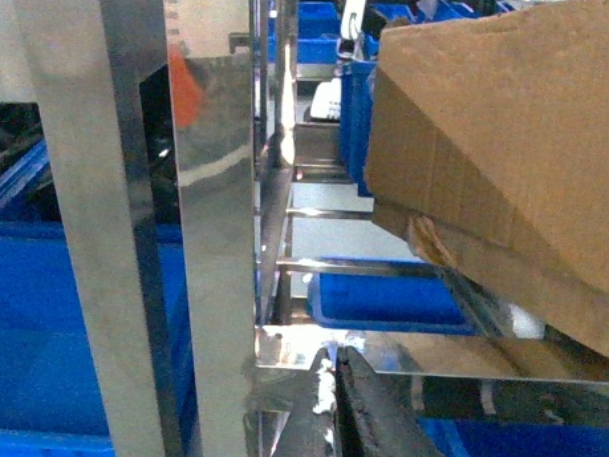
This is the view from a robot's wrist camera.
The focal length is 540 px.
Give me the depth of the carton at x=540, y=169. I need it in cm. Reply in plain English. Maybe 33.6 cm.
Estimate the camera's range to pixel x=475, y=144. I need it in cm. Reply in plain English. Roughly 39.5 cm.
For pixel x=174, y=35 and pixel x=482, y=365, which is farther from the camera? Reply in plain English. Pixel x=482, y=365 lies farther out.
Depth reading at pixel x=230, y=243 in cm? Reply in plain English. About 28.4 cm.
Identify whichever of pixel x=551, y=259 and pixel x=345, y=146 lies farther from the camera. Reply in plain English. Pixel x=345, y=146 is deeper.
